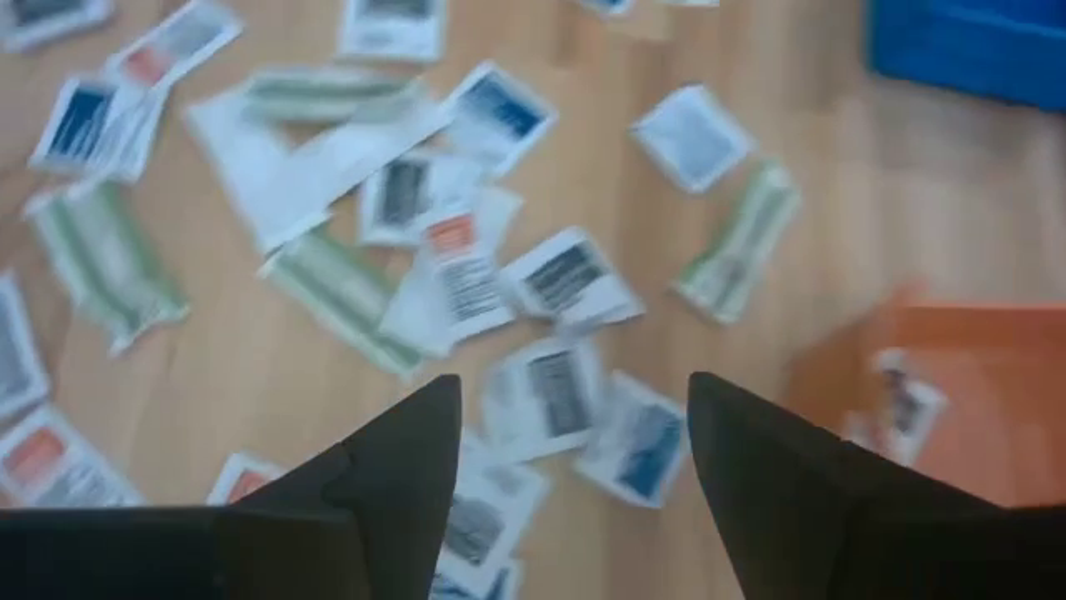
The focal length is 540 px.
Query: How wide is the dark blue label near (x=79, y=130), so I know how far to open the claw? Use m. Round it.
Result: 0.02 m
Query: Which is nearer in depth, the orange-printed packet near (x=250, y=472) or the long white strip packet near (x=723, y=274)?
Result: the orange-printed packet
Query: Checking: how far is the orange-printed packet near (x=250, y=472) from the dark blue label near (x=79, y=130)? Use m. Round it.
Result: 0.19 m
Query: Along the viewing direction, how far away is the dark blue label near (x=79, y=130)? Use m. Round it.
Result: 0.26 m
